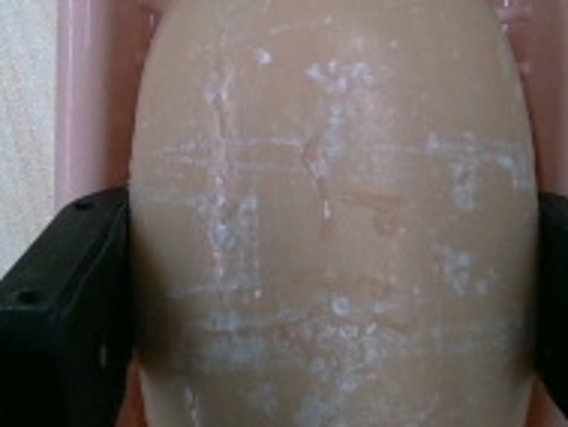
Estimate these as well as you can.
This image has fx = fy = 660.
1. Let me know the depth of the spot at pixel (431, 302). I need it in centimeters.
7.3 centimeters
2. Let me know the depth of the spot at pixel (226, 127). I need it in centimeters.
7.3 centimeters
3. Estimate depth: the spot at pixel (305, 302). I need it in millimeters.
72 millimeters
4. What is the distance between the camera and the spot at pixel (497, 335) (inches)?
3.1 inches
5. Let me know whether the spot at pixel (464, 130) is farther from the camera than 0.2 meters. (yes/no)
No
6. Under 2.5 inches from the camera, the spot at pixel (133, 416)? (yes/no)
No
